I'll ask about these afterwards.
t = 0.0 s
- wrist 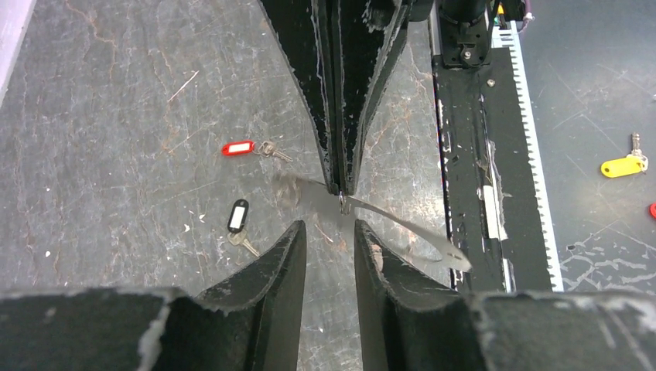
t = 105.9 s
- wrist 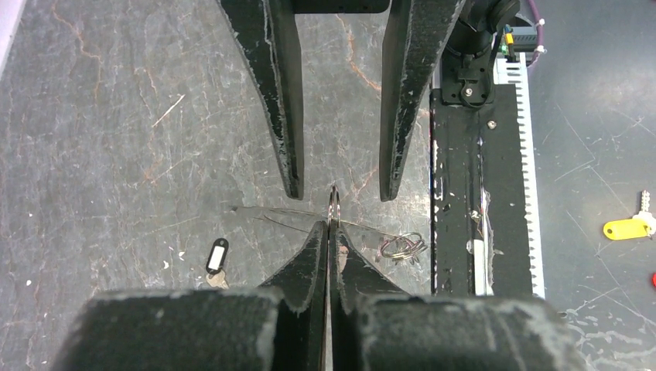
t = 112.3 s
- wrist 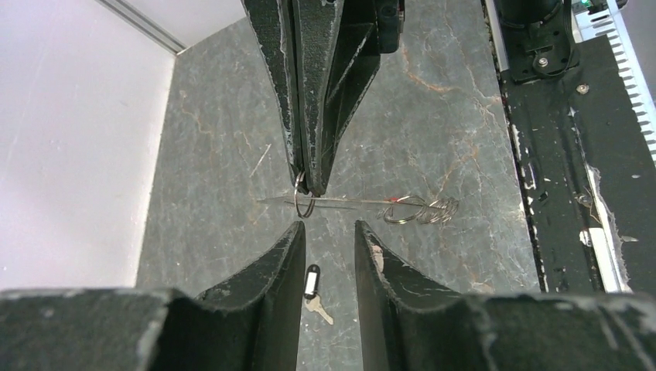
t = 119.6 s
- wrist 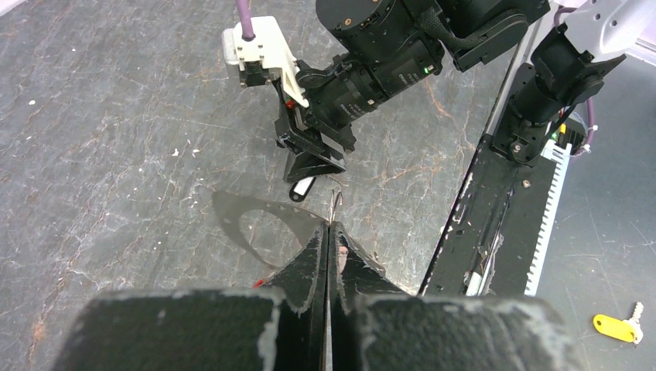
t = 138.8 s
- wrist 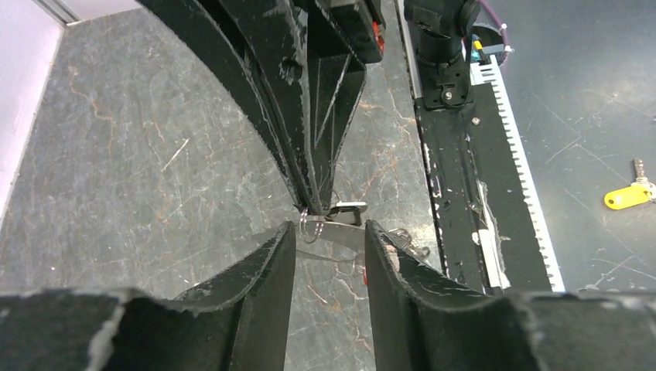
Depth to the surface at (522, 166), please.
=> Approximately 17.2 inches
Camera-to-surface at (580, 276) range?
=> Approximately 15.0 inches
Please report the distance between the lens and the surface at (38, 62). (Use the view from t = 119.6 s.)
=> Approximately 18.1 inches
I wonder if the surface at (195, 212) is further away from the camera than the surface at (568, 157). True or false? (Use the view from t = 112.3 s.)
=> True
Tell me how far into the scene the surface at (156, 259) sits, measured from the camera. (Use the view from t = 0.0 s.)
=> Approximately 17.7 inches
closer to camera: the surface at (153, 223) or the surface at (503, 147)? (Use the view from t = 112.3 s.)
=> The surface at (503, 147)
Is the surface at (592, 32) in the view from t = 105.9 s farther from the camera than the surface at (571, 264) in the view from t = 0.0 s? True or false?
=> True
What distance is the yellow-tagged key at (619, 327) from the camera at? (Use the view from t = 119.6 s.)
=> Approximately 15.7 inches
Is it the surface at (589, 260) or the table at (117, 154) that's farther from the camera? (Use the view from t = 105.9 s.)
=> The table at (117, 154)
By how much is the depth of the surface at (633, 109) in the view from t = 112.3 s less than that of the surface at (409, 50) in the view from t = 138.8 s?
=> 7.6 inches
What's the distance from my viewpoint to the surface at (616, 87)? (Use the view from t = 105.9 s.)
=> Approximately 17.4 inches
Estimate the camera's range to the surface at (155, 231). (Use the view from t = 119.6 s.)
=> Approximately 15.2 inches
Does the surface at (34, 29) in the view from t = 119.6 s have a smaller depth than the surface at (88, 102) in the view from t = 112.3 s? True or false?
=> True
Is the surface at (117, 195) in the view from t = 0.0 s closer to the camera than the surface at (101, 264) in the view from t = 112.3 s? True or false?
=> True
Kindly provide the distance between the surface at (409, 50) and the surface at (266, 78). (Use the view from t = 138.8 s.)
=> Approximately 18.6 inches
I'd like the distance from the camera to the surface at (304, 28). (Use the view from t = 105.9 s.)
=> Approximately 20.4 inches
